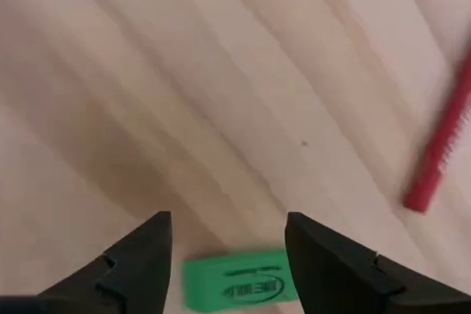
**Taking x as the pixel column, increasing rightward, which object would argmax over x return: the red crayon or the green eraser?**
The red crayon

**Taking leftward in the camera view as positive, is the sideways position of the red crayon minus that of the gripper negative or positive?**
Negative

